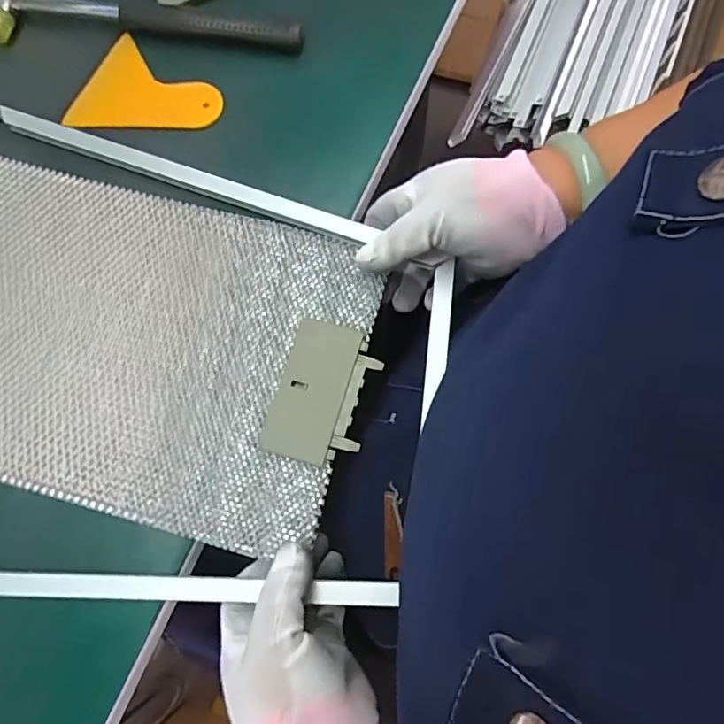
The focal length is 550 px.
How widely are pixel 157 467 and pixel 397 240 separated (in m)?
0.198

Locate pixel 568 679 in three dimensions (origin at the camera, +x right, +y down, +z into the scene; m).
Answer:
(0.054, 0.082, 0.143)

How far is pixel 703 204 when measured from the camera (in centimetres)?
16.8

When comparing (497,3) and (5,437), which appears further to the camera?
(497,3)

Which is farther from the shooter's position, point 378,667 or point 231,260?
point 231,260

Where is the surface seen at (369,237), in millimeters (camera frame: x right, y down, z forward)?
(5, -79, 351)

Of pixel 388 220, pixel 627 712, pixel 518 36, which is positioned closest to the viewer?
pixel 627 712

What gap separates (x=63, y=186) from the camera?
1.233ft

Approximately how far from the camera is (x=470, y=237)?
0.315m

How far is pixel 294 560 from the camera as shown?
0.968 ft

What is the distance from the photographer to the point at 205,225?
36.6 centimetres

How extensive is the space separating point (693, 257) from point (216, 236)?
0.284 m

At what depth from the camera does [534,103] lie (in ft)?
1.784

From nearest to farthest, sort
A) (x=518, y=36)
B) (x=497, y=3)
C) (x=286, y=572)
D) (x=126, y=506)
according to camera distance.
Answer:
(x=286, y=572)
(x=126, y=506)
(x=518, y=36)
(x=497, y=3)

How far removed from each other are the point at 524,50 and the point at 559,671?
0.581 m

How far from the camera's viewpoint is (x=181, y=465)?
33.1cm

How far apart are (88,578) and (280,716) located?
0.137 m

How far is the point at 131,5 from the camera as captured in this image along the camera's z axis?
40.6 cm

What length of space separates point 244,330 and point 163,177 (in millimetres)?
123

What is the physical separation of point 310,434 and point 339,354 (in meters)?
0.052

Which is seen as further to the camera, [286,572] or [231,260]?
[231,260]

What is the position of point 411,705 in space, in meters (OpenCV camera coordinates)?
(0.018, 0.123, 0.197)

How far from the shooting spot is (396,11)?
43.0 centimetres
